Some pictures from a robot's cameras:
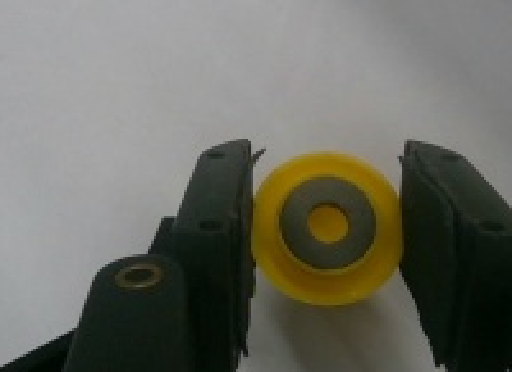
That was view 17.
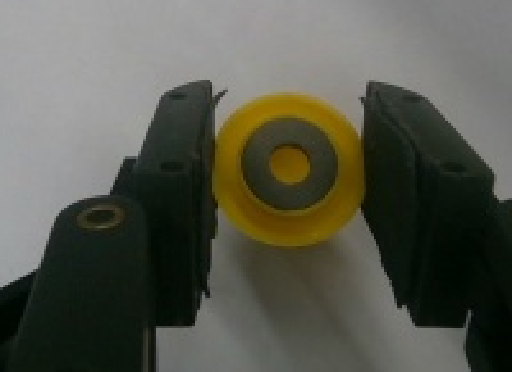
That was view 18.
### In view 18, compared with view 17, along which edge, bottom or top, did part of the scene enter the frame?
Bottom

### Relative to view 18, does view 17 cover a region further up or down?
Up

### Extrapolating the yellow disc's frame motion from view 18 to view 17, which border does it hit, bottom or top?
Bottom

